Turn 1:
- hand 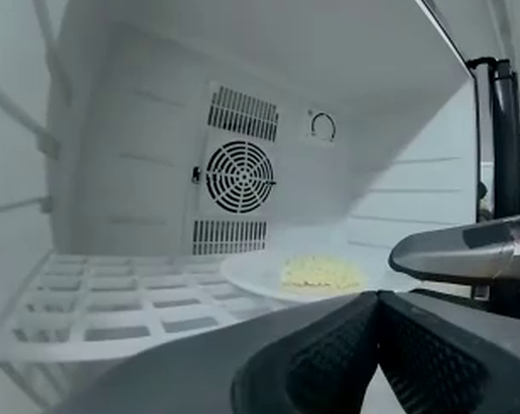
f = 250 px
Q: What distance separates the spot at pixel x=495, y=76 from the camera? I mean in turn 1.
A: approx. 18.9 cm
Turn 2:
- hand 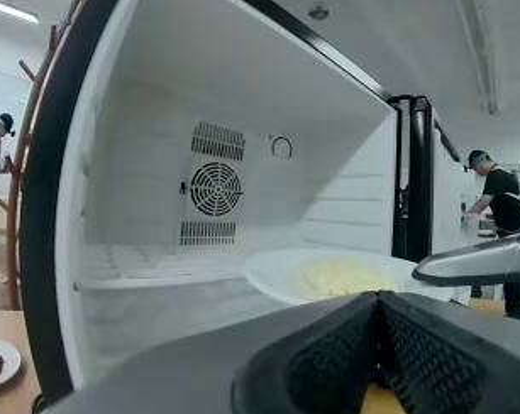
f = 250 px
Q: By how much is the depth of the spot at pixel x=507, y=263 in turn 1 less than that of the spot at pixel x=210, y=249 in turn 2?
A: 32.8 cm
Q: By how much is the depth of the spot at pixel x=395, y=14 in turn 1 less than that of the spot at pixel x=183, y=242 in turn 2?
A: 24.6 cm
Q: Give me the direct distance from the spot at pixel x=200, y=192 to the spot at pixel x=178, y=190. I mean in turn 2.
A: approx. 3.3 cm
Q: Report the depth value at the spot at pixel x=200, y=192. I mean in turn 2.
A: approx. 40.6 cm
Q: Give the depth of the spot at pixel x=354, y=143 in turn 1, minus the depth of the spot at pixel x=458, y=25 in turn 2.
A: -154.0 cm
